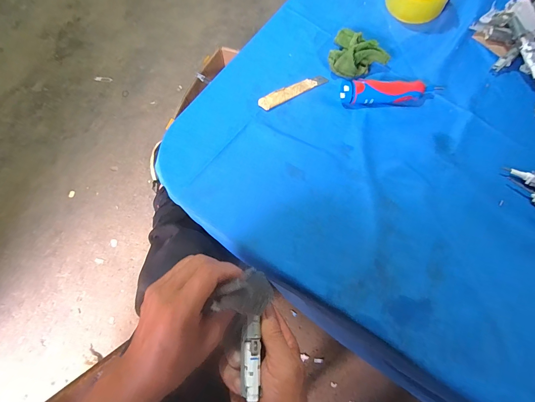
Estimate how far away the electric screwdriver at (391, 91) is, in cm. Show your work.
Opposite edges: (340, 89), (442, 89)
Real span across the view ≈ 15.6 cm
Span in pixels = 442 − 340 = 102 px
Focal length ≈ 290 px
Depth = focal length × real span ÷ span in pixels = 290 × 15.6 ÷ 102 = 44.4 cm
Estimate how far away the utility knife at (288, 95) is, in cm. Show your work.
Opposite edges: (260, 107), (322, 76)
Real span across the view ≈ 11.0 cm
Span in pixels = √((322 − 260)² + (107 − 76)²) = 69 px
Depth = focal length × real span ÷ span in pixels = 290 × 11.0 ÷ 69 = 46.2 cm
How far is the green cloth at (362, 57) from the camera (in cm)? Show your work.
Opposite edges: (328, 56), (390, 56)
Real span across the view ≈ 9.9 cm
Span in pixels = 390 − 328 = 62 px
Depth = focal length × real span ÷ span in pixels = 290 × 9.9 ÷ 62 = 46.3 cm
